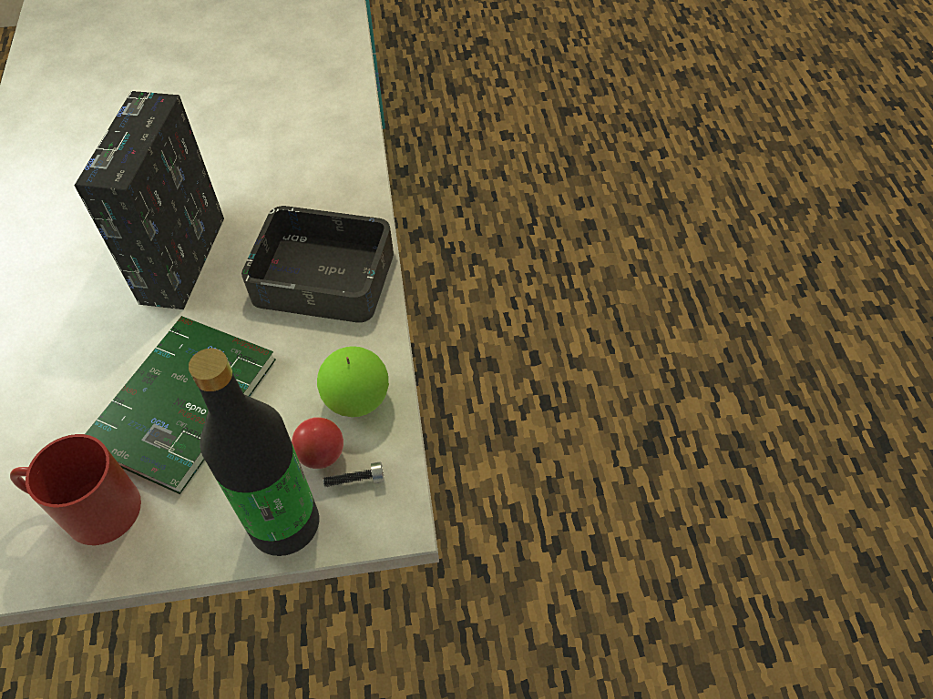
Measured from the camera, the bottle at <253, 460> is 0.732m away.
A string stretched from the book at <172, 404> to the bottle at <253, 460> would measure 0.294m.
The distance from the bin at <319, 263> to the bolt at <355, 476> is 0.328m.
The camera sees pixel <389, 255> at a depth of 1.105m.
